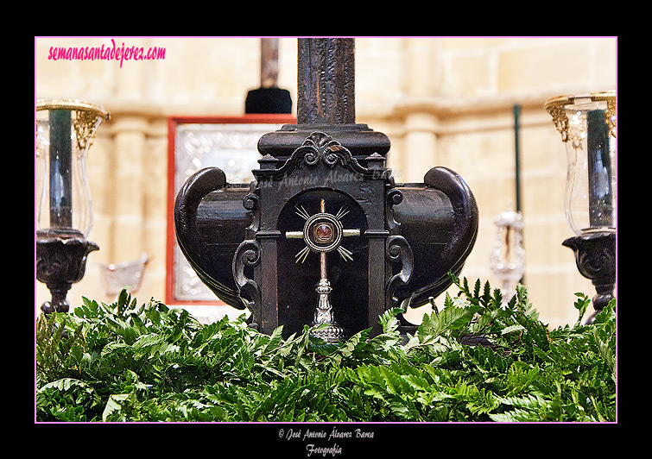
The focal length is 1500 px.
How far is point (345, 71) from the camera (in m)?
3.36
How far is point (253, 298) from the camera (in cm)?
316.7
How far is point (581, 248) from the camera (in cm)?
361.9
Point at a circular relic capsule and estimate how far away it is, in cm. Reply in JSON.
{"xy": [322, 232], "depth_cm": 308.9}
